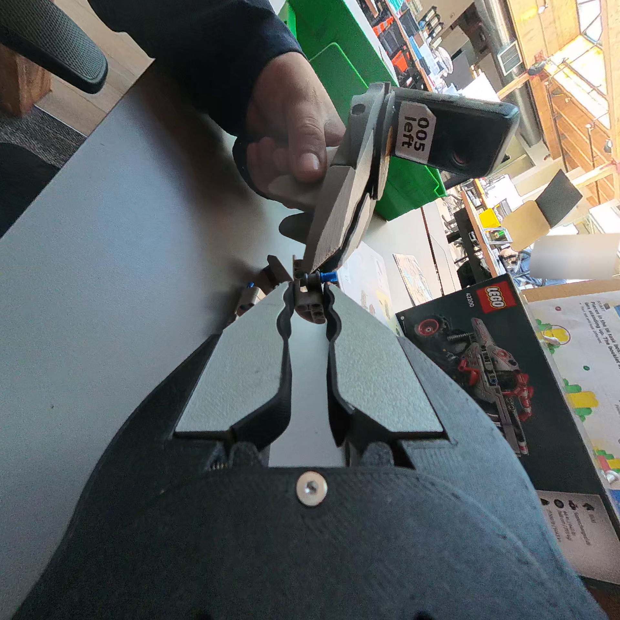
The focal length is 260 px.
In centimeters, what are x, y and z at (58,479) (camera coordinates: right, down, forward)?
(-10.2, 6.9, 10.6)

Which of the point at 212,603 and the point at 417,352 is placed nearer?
the point at 212,603

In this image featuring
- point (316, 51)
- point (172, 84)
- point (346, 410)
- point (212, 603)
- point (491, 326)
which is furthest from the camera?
point (316, 51)

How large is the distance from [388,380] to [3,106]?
4.388ft

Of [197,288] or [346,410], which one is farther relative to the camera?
[197,288]

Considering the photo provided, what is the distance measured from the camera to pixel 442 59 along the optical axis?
4497 mm

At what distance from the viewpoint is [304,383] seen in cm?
21.4

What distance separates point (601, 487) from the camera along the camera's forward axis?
0.203 m

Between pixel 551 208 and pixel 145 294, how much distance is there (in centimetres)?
231.5

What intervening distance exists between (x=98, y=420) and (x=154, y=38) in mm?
275

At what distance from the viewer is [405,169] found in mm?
381

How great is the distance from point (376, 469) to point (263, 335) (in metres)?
0.057

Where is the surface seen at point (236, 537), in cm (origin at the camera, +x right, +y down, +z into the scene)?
(-1.2, 3.8, 4.4)

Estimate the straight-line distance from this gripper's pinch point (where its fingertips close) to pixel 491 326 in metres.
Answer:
0.236

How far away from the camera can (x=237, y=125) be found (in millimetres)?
226

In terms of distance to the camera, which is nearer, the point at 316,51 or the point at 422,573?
the point at 422,573

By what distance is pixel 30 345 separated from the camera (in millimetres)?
113

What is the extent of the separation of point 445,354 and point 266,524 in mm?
311

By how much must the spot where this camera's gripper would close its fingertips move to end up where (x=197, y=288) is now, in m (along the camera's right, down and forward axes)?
(-0.076, -0.001, 0.024)

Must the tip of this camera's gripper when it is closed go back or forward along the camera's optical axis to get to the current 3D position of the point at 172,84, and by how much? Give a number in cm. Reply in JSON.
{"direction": "forward", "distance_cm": 7.2}

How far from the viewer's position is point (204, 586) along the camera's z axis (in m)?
0.039

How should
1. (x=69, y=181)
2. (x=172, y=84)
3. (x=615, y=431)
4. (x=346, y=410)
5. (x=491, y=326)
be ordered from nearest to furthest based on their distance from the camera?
(x=346, y=410), (x=69, y=181), (x=172, y=84), (x=491, y=326), (x=615, y=431)

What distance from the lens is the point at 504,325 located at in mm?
271

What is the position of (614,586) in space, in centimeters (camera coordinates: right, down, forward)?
(21.9, 20.0, 18.8)

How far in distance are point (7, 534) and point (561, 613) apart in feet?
0.521

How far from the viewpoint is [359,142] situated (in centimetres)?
14.7

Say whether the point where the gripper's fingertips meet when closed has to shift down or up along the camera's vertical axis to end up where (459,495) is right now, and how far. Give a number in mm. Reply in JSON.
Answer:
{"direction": "down", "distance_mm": 49}
